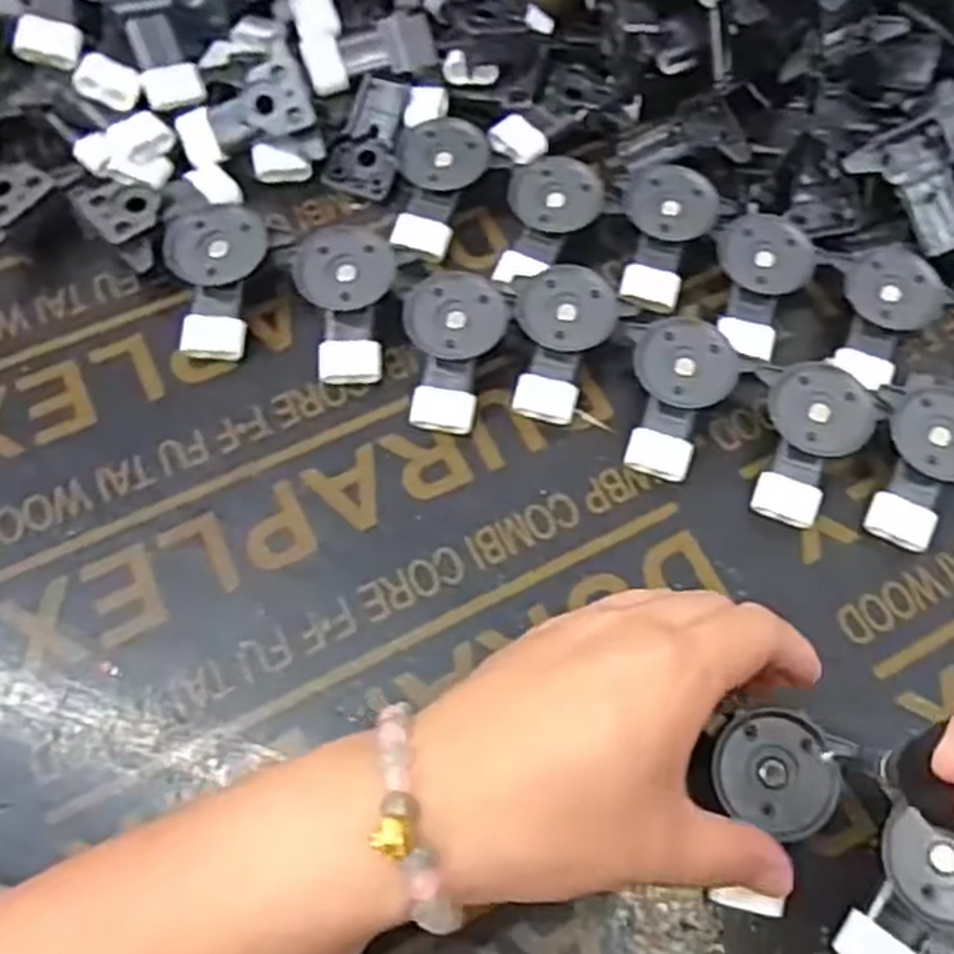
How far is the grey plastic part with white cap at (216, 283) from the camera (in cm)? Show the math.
Endpoints: (215, 205), (215, 361)
Physical size ≈ 7.0 cm
Size in the image = 361 - 205 = 156 px
Focal length ≈ 900 px
Distance from the camera = focal length × physical size / size in the image = 900 × 7.0 / 156 = 40.4 cm
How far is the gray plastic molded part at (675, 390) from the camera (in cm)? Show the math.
Endpoints: (698, 319), (649, 476)
Physical size ≈ 7.1 cm
Size in the image = √((698 - 649)² + (476 - 319)²) = 164 px
Distance from the camera = focal length × physical size / size in the image = 900 × 7.1 / 164 = 39.0 cm
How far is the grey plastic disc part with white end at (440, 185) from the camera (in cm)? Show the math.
Endpoints: (457, 118), (408, 250)
Physical size ≈ 6.8 cm
Size in the image = √((457 - 408)² + (250 - 118)²) = 141 px
Distance from the camera = focal length × physical size / size in the image = 900 × 6.8 / 141 = 43.4 cm
